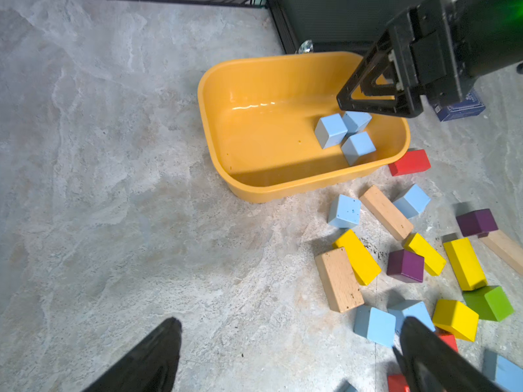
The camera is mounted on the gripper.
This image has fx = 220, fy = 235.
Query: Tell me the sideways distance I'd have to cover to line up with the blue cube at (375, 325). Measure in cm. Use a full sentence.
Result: Centering the tool tip on the blue cube at (375, 325) calls for a sideways translation of 8.8 cm right.
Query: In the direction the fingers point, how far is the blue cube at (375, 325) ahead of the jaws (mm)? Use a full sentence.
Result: Measured along the approach axis, the fingertips are short of the blue cube at (375, 325) by 87 mm.
